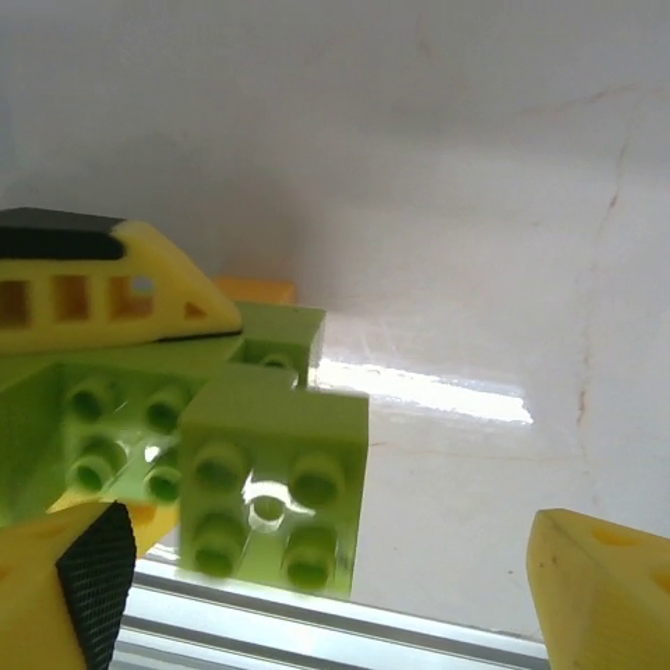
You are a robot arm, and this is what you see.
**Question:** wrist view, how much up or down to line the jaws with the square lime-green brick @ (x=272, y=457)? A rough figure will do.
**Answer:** 0.01 m up.

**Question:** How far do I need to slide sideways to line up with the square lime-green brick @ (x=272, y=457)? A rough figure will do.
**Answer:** 0.01 m to the left.

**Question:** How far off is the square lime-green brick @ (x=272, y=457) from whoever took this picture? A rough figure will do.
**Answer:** 0.09 m.

